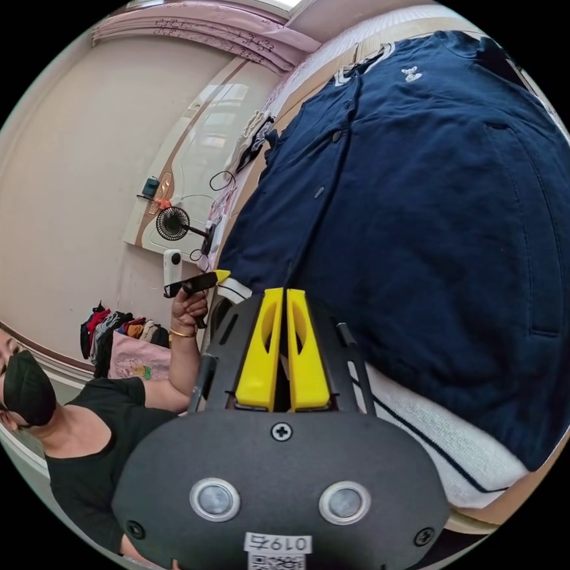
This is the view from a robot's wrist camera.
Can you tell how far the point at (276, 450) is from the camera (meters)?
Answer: 0.04 m or so.
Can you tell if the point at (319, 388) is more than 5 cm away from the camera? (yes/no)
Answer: yes
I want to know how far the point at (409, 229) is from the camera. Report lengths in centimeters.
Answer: The camera is 13 cm from the point at (409, 229).
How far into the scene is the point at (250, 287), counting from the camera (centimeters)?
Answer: It's about 36 cm away.
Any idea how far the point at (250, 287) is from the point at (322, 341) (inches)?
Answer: They're about 12 in apart.
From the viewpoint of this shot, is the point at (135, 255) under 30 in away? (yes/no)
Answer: no
